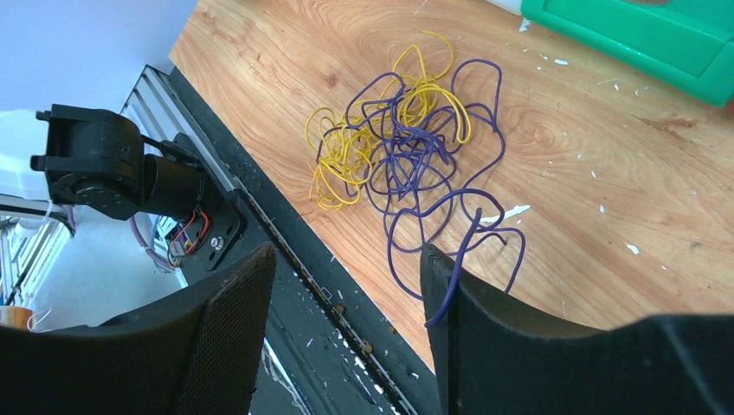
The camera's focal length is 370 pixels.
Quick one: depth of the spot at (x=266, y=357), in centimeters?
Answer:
around 32.4 centimeters
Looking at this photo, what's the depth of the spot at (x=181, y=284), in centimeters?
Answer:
around 42.3 centimeters
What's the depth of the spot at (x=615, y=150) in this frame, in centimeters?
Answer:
around 21.4 centimeters
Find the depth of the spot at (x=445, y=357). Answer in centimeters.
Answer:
around 10.8 centimeters
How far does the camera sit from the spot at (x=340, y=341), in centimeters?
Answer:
around 29.4 centimeters
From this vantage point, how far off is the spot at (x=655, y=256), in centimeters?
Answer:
around 19.4 centimeters
